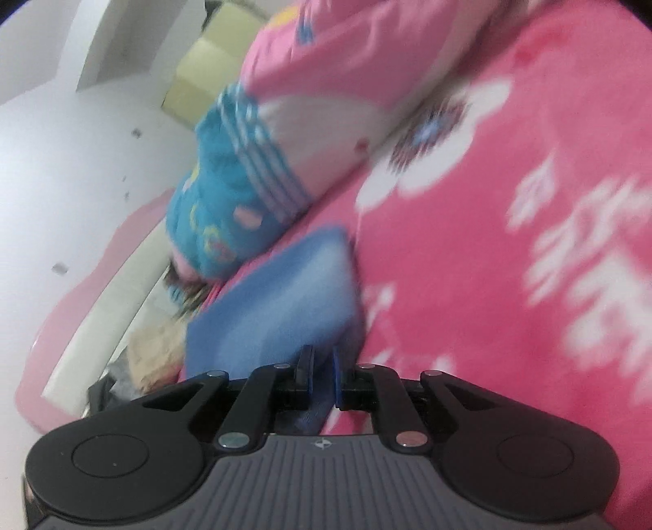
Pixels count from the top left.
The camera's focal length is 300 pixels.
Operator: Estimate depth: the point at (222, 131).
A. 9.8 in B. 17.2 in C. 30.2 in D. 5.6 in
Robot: B
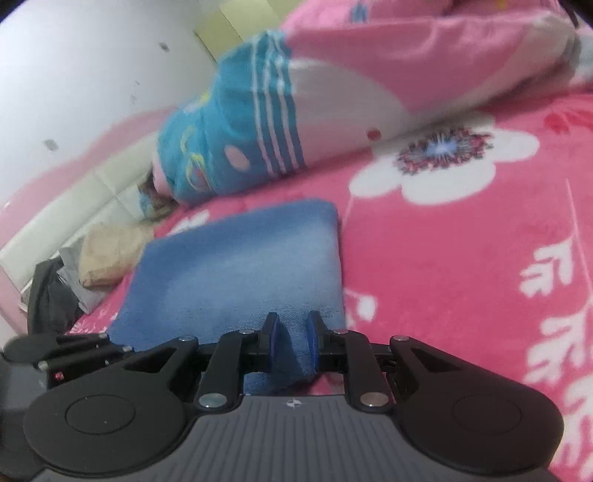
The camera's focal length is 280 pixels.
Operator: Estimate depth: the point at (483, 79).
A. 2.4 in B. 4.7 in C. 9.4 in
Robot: C
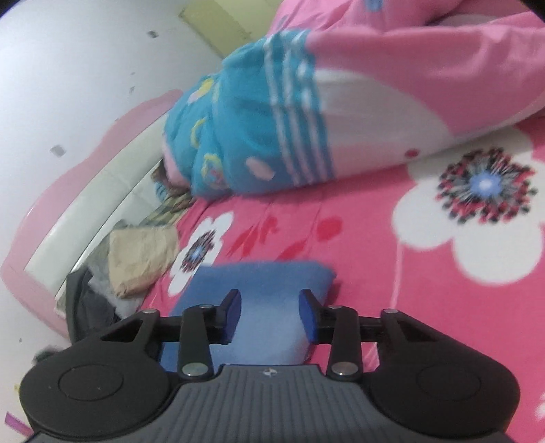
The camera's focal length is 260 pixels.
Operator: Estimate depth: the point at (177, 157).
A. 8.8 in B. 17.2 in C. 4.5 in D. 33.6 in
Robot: D
